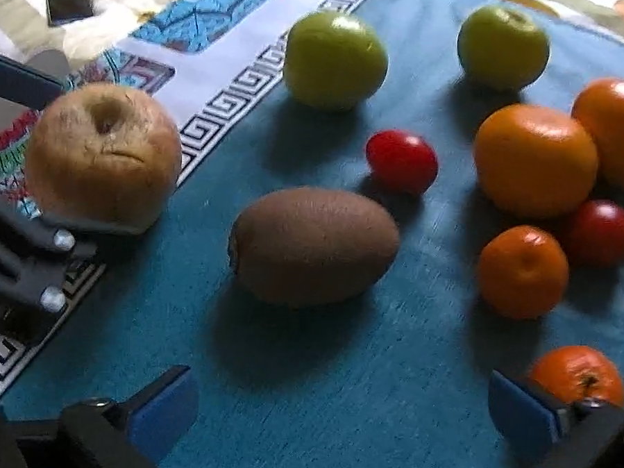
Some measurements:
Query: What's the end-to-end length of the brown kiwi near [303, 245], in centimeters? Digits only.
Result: 6.5
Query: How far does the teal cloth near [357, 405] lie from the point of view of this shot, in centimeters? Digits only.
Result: 18.7
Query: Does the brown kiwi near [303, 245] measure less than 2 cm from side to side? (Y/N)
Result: N
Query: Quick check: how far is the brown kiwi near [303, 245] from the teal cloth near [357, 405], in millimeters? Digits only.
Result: 62
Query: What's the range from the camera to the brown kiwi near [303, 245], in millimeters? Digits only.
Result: 186
